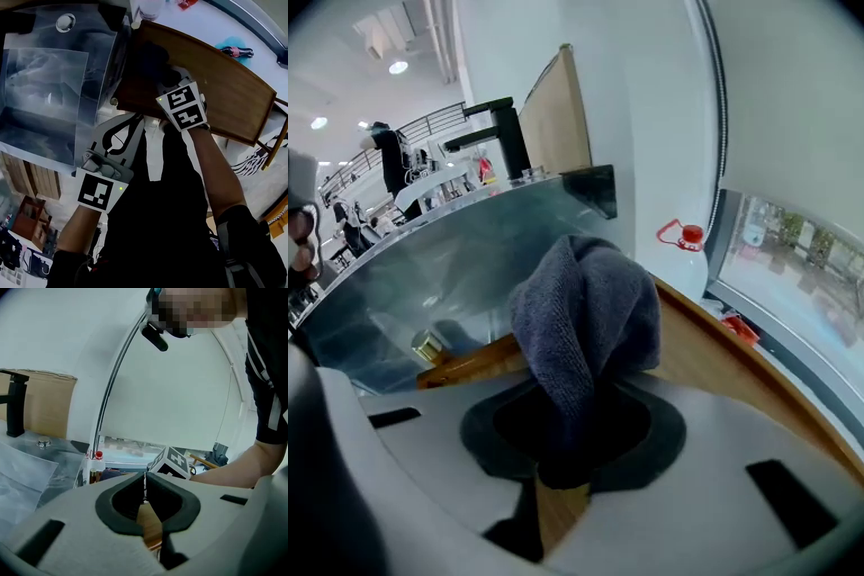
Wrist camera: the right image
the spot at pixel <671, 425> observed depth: 0.044 m.
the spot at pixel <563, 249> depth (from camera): 0.101 m.
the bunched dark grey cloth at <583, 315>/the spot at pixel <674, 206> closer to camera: The bunched dark grey cloth at <583, 315>.
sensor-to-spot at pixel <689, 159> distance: 0.200 m.
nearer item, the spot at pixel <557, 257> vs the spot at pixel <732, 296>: The spot at pixel <557, 257>.
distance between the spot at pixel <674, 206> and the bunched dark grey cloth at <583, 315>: 0.264 m.
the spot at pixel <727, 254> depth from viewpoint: 0.405 m.
